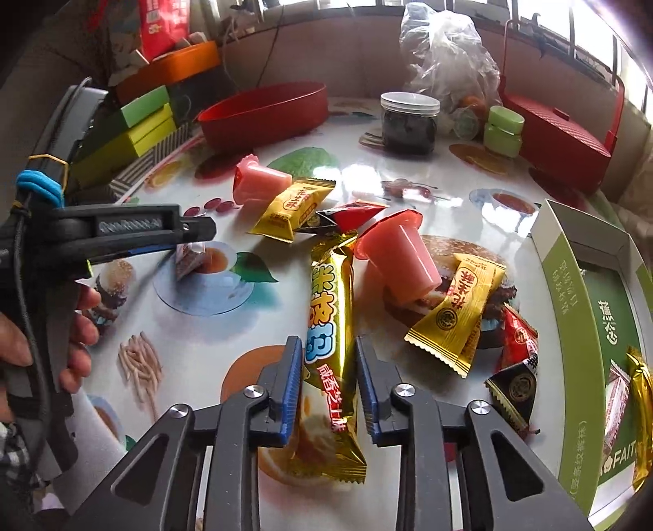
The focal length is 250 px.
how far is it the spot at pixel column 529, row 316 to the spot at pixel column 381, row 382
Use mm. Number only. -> 121
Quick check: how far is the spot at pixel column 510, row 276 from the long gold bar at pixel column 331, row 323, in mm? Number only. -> 132
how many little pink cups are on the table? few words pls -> Two pink cups
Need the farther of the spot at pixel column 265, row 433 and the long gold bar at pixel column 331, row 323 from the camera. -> long gold bar at pixel column 331, row 323
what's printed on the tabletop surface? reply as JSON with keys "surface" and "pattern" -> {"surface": "tabletop", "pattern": "food and drink pictures, including coffee cups and leaves"}
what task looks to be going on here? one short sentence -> A hand-held gripper is being lined up to grab a gold-wrapped snack from the table.
